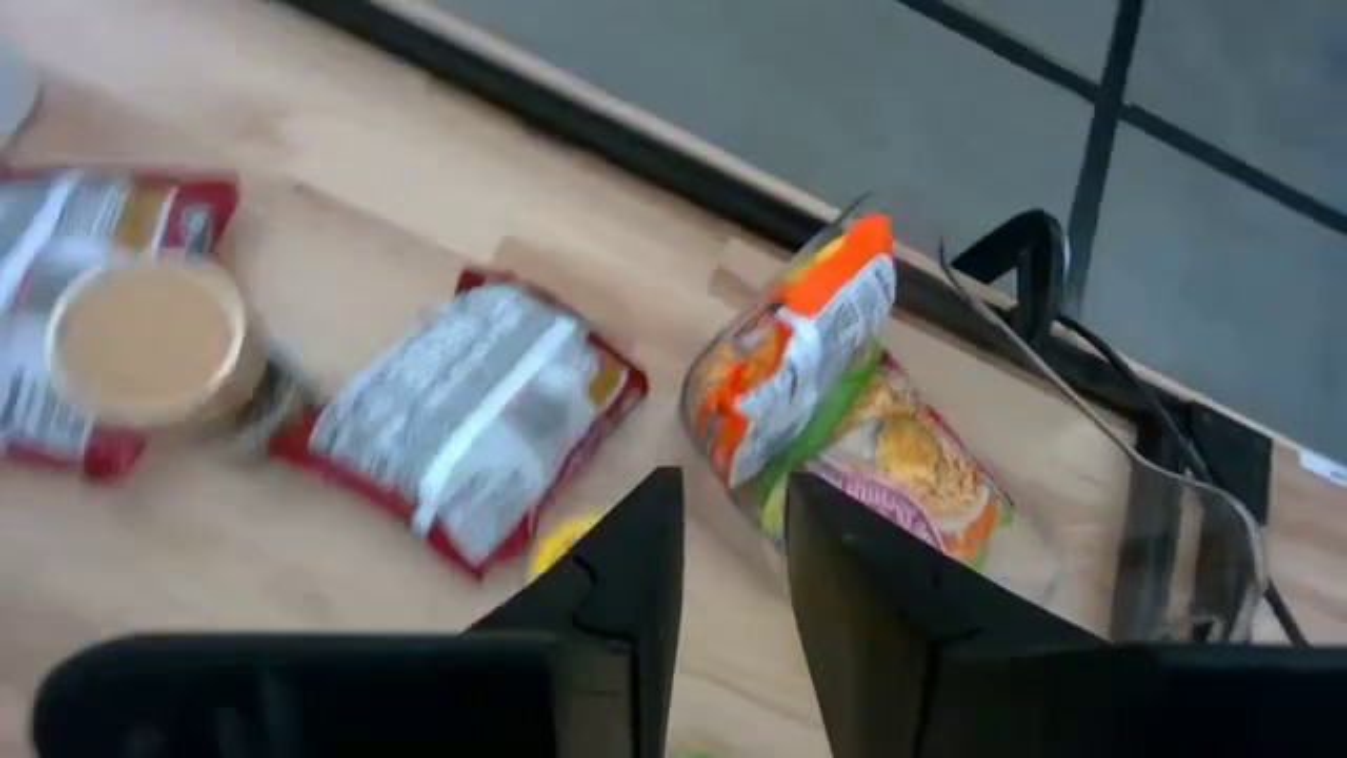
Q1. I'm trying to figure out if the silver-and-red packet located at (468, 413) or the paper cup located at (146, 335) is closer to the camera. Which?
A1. The paper cup

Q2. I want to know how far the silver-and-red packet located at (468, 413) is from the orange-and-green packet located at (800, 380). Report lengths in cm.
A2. 14.3 centimeters

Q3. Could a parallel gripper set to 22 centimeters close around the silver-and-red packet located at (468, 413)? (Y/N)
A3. Y

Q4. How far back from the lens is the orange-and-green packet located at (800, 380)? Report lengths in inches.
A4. 10.9 inches

